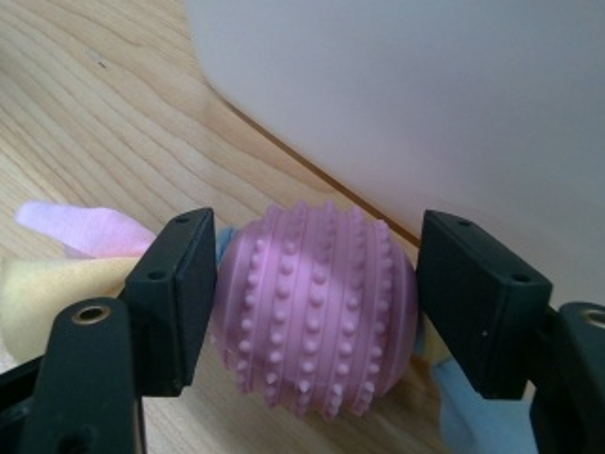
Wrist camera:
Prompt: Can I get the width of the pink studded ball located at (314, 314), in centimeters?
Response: 4.6 cm.

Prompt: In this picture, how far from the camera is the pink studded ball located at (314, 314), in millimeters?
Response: 89 mm.

